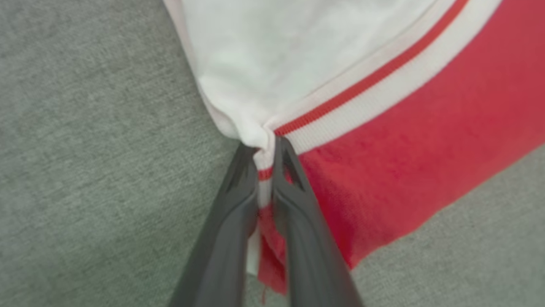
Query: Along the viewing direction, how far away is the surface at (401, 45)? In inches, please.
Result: 3.7
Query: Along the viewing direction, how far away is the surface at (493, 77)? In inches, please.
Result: 4.0
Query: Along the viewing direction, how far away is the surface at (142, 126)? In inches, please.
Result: 3.5
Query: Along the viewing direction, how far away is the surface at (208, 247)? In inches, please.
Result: 2.6
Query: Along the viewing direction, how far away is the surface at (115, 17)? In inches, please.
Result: 3.2
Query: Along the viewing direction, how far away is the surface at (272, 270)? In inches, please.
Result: 4.1
